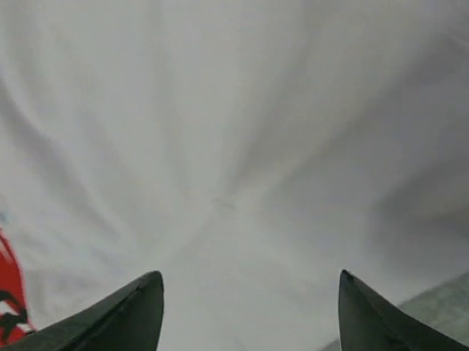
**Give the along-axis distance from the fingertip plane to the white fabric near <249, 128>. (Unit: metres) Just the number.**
0.057

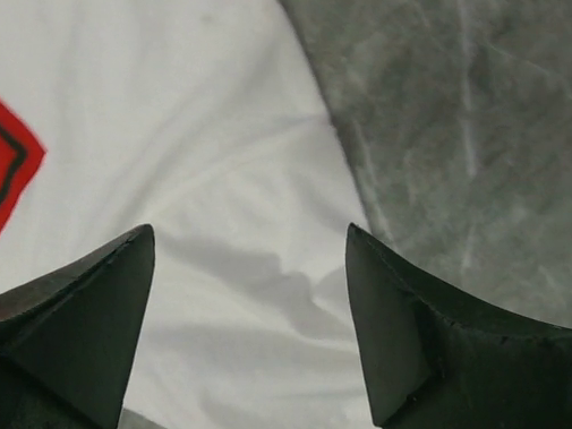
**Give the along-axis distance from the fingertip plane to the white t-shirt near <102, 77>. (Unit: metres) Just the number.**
0.114

